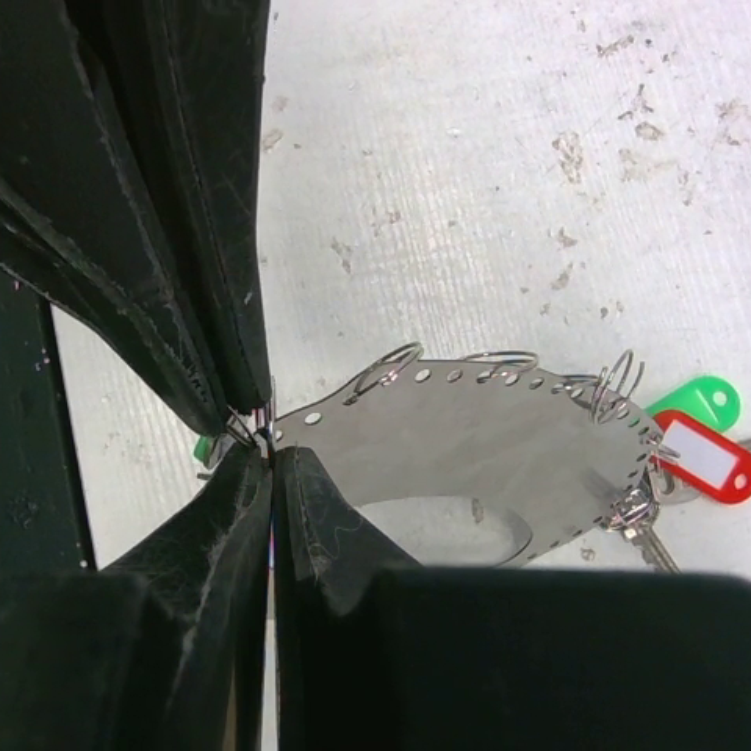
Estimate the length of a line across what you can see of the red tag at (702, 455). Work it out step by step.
True size ≈ 2.1 cm
Endpoints: (687, 482), (716, 433)
Size in pixels = √((716 - 687)² + (482 - 433)²) = 57 px
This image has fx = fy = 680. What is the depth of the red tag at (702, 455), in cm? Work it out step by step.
Depth = focal length · true size / size in pixels = 680 · 2.1 / 57 = 25.1 cm
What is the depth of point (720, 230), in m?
0.266
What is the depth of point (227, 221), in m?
0.096
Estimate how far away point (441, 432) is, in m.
0.177
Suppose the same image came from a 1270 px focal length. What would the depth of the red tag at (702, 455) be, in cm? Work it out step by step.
Depth = focal length · true size / size in pixels = 1270 · 2.1 / 57 = 46.8 cm
